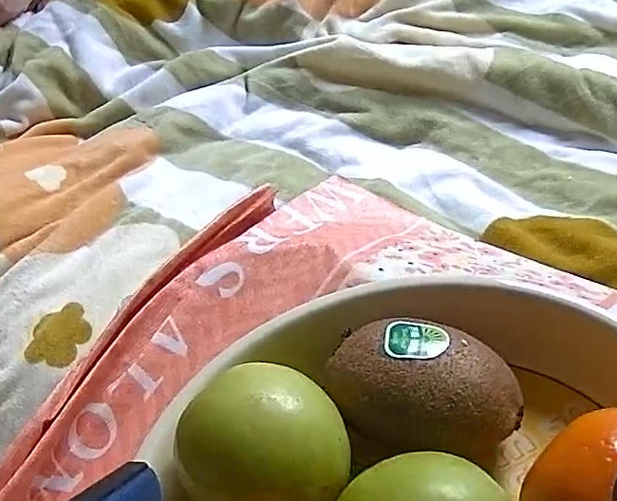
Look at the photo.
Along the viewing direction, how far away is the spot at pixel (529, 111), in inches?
27.1 in from the camera.
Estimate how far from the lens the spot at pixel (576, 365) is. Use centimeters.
Roughly 23.5 cm.
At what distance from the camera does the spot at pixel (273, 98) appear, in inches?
It's roughly 32.6 in from the lens.
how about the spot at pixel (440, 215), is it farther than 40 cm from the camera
Yes
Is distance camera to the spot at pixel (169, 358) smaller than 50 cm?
Yes
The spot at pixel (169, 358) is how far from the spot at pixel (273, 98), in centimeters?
My estimate is 57.6 cm.
